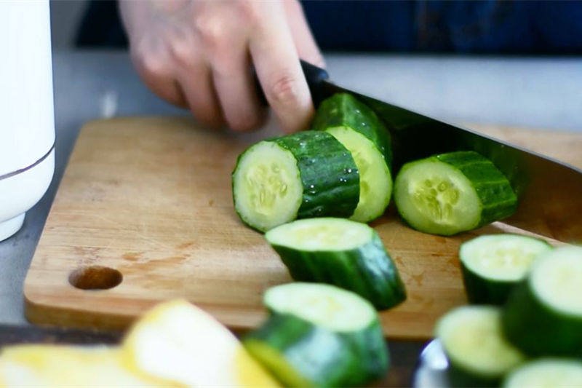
**What depth does the camera see the black knife handle at?
a) 133.7 cm
b) 74.8 cm**
b

**What depth does the camera see the cucumber seen at (339,257) at?
a) 181.0 cm
b) 103.5 cm
c) 59.2 cm
d) 33.8 cm**
c

**What depth does the camera see the cut cucumber end seen at (322,306) at?
a) 97.1 cm
b) 55.2 cm**
b

**What depth does the camera see pixel (380,74) at?
a) 92.8 cm
b) 49.8 cm**
a

**What depth does the camera see pixel (282,239) at?
a) 172.6 cm
b) 102.5 cm
c) 290.6 cm
d) 60.9 cm**
d

